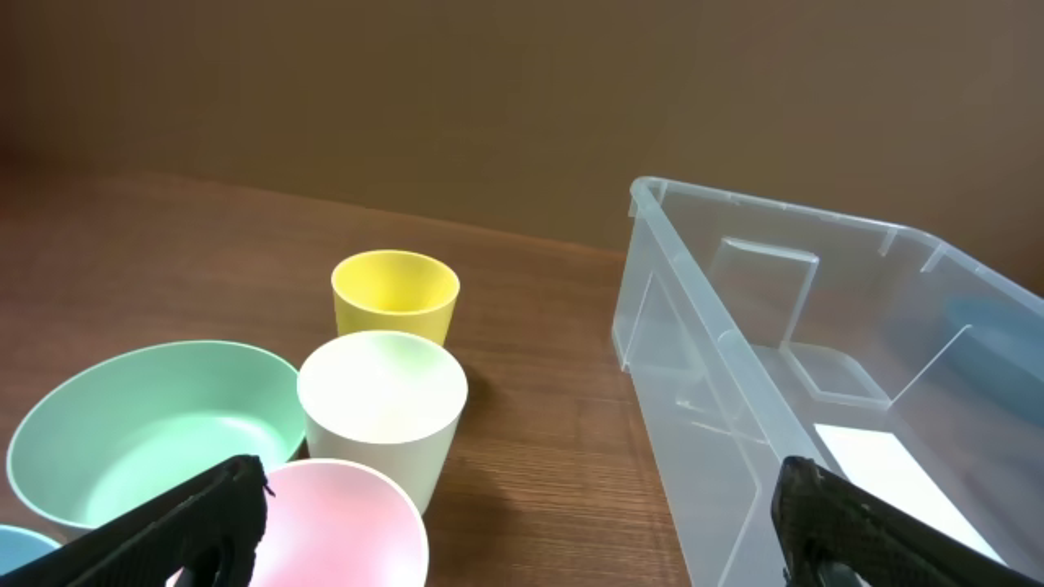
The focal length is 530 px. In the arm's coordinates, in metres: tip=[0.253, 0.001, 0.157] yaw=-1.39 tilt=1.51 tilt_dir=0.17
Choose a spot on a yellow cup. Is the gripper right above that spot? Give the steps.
Yellow cup: at (397, 286)
Going straight down, the gripper lands: below the image
Offset right in the image ≈ -0.065 m
Offset up in the image ≈ 0.249 m
Image right, in the arm's axes = (cos(yaw), sin(yaw)) = (cos(-1.39), sin(-1.39)) = (0.180, -0.984)
Image up, in the arm's axes = (-sin(yaw), cos(yaw)) = (0.984, 0.180)
Move = offset right × image right + offset up × image up = -0.065 × (0.180, -0.984) + 0.249 × (0.984, 0.180) = (0.233, 0.109) m
Target = tip + move = (0.253, 0.001) + (0.233, 0.109) = (0.486, 0.110) m
Length of the move = √(0.233² + 0.109²) = 0.257 m
Lined up (within 0.02 m)? 0.257 ≥ 0.02, so no
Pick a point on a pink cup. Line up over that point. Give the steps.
Pink cup: at (346, 538)
Going straight down, the gripper lands: below the image
Offset right in the image ≈ -0.046 m
Offset up in the image ≈ 0.068 m
Image right, in the arm's axes = (cos(yaw), sin(yaw)) = (cos(-1.39), sin(-1.39)) = (0.180, -0.984)
Image up, in the arm's axes = (-sin(yaw), cos(yaw)) = (0.984, 0.180)
Move = offset right × image right + offset up × image up = -0.046 × (0.180, -0.984) + 0.068 × (0.984, 0.180) = (0.059, 0.058) m
Target = tip + move = (0.253, 0.001) + (0.059, 0.058) = (0.312, 0.059) m
Length of the move = √(0.059² + 0.058²) = 0.083 m
Lined up to begin with (within 0.02 m)? 0.083 ≥ 0.02, so no
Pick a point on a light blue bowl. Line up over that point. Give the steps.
Light blue bowl: at (26, 545)
Going straight down, the gripper lands: below the image
Offset right in the image ≈ -0.156 m
Offset up in the image ≈ 0.053 m
Image right, in the arm's axes = (cos(yaw), sin(yaw)) = (cos(-1.39), sin(-1.39)) = (0.180, -0.984)
Image up, in the arm's axes = (-sin(yaw), cos(yaw)) = (0.984, 0.180)
Move = offset right × image right + offset up × image up = -0.156 × (0.180, -0.984) + 0.053 × (0.984, 0.180) = (0.024, 0.163) m
Target = tip + move = (0.253, 0.001) + (0.024, 0.163) = (0.277, 0.164) m
Length of the move = √(0.024² + 0.163²) = 0.165 m
Lined up to begin with (within 0.02 m)? 0.165 ≥ 0.02, so no
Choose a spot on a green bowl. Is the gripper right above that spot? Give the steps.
Green bowl: at (183, 405)
Going straight down, the gripper lands: below the image
Offset right in the image ≈ -0.165 m
Offset up in the image ≈ 0.161 m
Image right, in the arm's axes = (cos(yaw), sin(yaw)) = (cos(-1.39), sin(-1.39)) = (0.180, -0.984)
Image up, in the arm's axes = (-sin(yaw), cos(yaw)) = (0.984, 0.180)
Move = offset right × image right + offset up × image up = -0.165 × (0.180, -0.984) + 0.161 × (0.984, 0.180) = (0.129, 0.191) m
Target = tip + move = (0.253, 0.001) + (0.129, 0.191) = (0.382, 0.192) m
Length of the move = √(0.129² + 0.191²) = 0.230 m
Lined up (within 0.02 m)? 0.230 ≥ 0.02, so no
